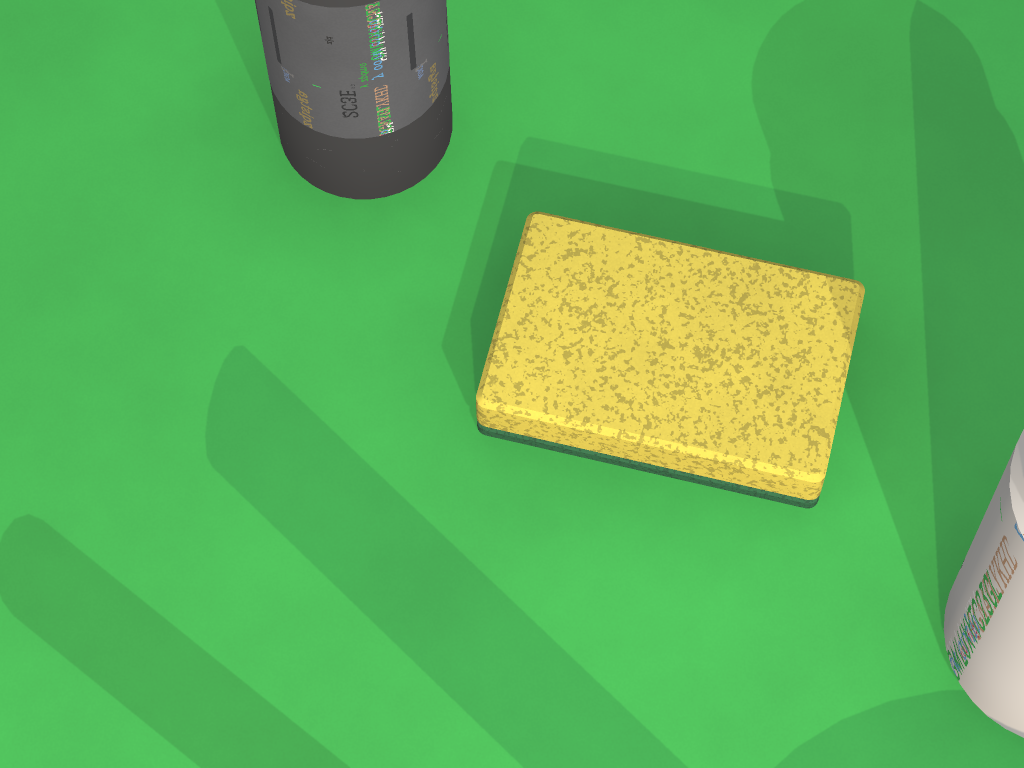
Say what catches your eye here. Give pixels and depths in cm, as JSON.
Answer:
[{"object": "sponge", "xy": [670, 359], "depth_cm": 76.8}]

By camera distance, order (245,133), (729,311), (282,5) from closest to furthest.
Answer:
(282,5) → (729,311) → (245,133)

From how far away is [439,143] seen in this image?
81.7 cm

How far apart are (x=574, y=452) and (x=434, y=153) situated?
0.118 m

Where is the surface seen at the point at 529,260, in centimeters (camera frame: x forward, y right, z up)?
(78.3, 0.6, 4.0)

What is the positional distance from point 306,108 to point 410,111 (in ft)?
0.110

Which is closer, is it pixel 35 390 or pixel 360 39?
pixel 360 39

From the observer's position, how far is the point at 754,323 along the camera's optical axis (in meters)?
0.773

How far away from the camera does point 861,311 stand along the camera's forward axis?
80.2 cm

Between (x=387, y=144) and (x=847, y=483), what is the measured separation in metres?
0.186

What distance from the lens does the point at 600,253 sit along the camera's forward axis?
0.784m

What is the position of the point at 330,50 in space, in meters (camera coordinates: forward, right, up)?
(0.739, -0.055, 0.102)

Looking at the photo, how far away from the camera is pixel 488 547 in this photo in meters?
0.767

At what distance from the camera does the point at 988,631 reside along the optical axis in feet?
2.282

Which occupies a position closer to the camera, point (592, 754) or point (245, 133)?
point (592, 754)

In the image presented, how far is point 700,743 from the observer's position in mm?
739

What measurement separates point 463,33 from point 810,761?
285 mm

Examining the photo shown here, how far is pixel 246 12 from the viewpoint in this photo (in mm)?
854
